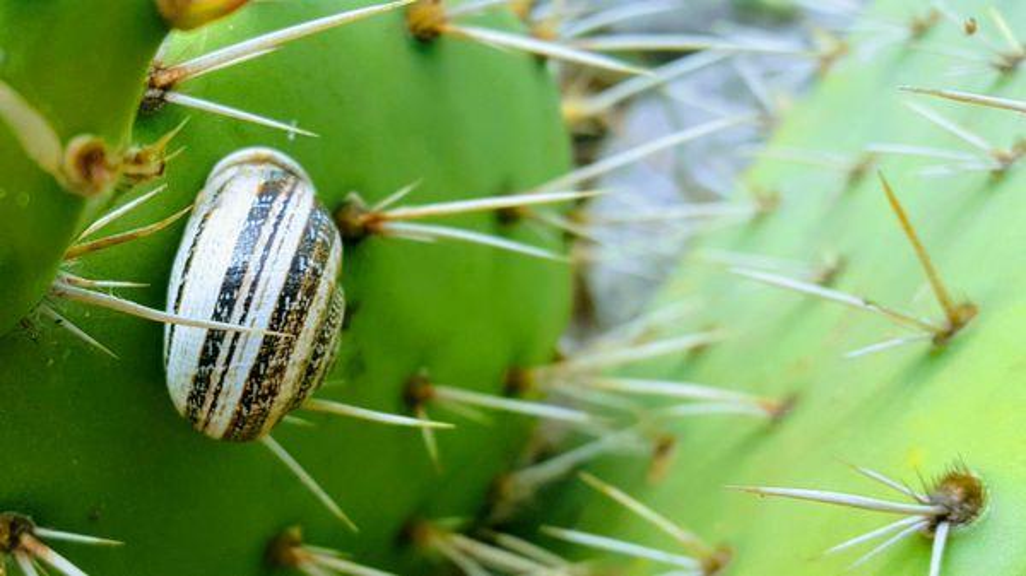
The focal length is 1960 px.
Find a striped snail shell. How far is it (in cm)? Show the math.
Pixel: (257, 289)
Endpoints: (233, 440), (271, 152)
Apparent size = sqrt((271 - 233)**2 + (440 - 152)**2) = 290 px
Actual size ~ 1.7 cm
Depth = focal length * actual size / apparent size = 1960 * 1.7 / 290 = 11.5 cm
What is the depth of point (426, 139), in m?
0.14
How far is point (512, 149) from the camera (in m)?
0.14
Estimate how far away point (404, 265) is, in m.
0.13
